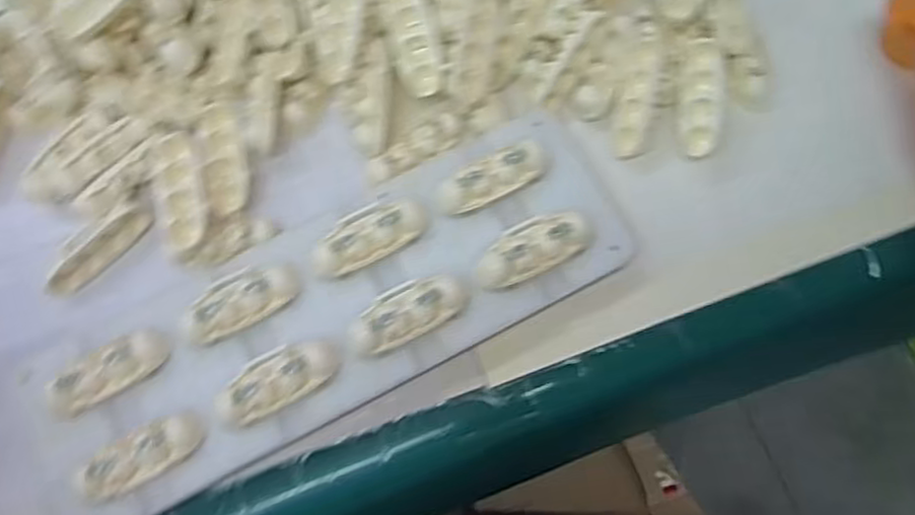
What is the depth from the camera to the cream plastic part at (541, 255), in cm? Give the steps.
Opposite edges: (477, 276), (587, 221)
Actual size parallel to the image plane ≈ 6.3 cm
Size in the image = √((587 - 477)² + (276 - 221)²) = 123 px
Focal length ≈ 730 px
Distance = focal length × actual size / size in the image = 730 × 6.3 / 123 = 37.4 cm
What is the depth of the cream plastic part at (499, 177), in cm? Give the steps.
Opposite edges: (440, 203), (544, 153)
Actual size parallel to the image plane ≈ 6.1 cm
Size in the image = √((544 - 440)² + (203 - 153)²) = 115 px
Distance = focal length × actual size / size in the image = 730 × 6.1 / 115 = 38.7 cm
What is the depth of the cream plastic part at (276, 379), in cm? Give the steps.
Opposite edges: (216, 410), (333, 349)
Actual size parallel to the image plane ≈ 6.5 cm
Size in the image = √((333 - 216)² + (410 - 349)²) = 132 px
Distance = focal length × actual size / size in the image = 730 × 6.5 / 132 = 35.9 cm
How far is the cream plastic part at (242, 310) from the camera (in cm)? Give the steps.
Opposite edges: (185, 329), (295, 274)
Actual size parallel to the image plane ≈ 6.2 cm
Size in the image = √((295 - 185)² + (329 - 274)²) = 123 px
Distance = focal length × actual size / size in the image = 730 × 6.2 / 123 = 36.8 cm
